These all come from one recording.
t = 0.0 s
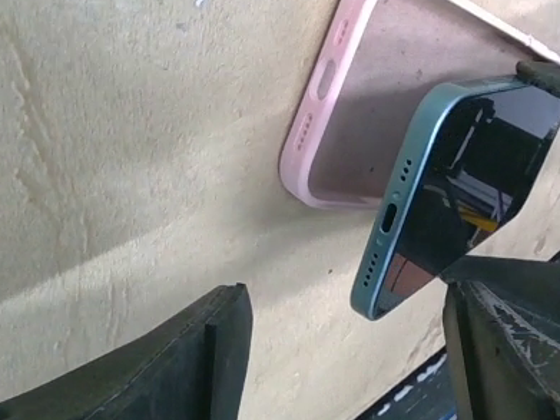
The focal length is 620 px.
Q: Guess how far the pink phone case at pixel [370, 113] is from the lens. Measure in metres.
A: 0.197 meters
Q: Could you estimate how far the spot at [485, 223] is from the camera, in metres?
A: 0.207 meters
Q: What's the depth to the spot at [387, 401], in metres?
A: 0.315 meters
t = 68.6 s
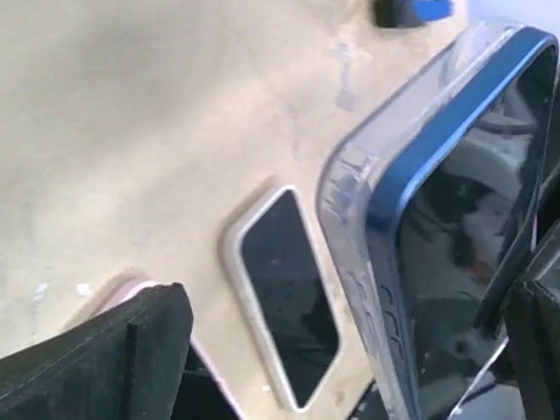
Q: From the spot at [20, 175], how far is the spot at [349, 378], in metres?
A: 0.329 meters
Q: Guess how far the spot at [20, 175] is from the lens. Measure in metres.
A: 0.270 meters
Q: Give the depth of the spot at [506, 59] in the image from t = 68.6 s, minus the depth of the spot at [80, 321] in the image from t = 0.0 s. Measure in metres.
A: -0.031 meters
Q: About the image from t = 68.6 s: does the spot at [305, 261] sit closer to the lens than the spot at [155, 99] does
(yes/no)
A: no
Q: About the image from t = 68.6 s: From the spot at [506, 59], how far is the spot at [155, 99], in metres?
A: 0.224 meters
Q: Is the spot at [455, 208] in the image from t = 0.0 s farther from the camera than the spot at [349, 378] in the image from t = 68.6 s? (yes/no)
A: no
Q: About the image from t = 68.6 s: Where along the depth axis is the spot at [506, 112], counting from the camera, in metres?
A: 0.138 meters
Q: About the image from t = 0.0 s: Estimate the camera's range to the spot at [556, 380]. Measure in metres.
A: 0.081 meters
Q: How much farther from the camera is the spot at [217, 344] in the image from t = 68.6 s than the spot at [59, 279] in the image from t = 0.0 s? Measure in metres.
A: 0.218 meters
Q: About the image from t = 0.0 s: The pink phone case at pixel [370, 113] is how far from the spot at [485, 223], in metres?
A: 0.056 meters
